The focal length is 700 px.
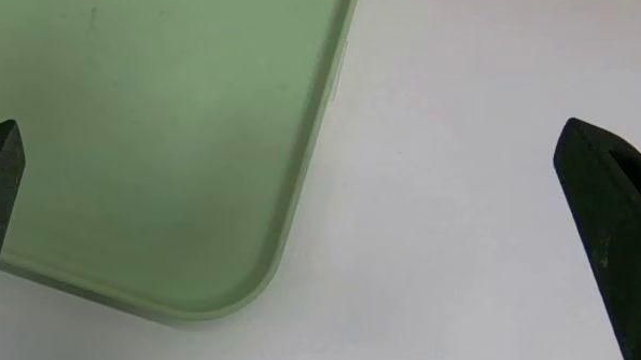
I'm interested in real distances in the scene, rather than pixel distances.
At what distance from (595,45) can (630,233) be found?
26.5 centimetres

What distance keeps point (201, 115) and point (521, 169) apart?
0.141 m

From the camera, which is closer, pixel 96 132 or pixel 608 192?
pixel 608 192

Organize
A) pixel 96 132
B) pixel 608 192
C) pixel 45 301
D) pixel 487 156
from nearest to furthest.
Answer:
pixel 608 192 < pixel 45 301 < pixel 96 132 < pixel 487 156

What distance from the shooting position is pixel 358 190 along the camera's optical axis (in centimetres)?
30.2

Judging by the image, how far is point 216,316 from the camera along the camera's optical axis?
0.883ft

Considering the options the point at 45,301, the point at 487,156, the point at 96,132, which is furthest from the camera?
the point at 487,156

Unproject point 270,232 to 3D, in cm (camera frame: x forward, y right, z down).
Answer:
(28.7, -2.1, 2.1)

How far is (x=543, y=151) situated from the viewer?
1.061 feet

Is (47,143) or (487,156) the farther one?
(487,156)

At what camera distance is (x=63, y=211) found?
0.892 feet

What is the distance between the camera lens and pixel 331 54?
1.033 ft

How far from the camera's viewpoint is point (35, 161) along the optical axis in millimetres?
275

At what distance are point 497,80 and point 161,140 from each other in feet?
0.505

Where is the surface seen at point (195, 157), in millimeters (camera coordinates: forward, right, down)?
(289, -53, -9)

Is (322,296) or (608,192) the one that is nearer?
(608,192)

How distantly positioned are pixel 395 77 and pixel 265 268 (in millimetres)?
106

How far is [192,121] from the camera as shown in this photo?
0.962ft

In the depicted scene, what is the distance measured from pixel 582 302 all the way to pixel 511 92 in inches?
3.76

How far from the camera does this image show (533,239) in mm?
311

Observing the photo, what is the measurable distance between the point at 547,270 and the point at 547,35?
110 millimetres

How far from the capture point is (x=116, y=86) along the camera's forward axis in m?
0.291

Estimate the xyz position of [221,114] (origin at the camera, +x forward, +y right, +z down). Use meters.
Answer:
(0.297, -0.043, -0.028)
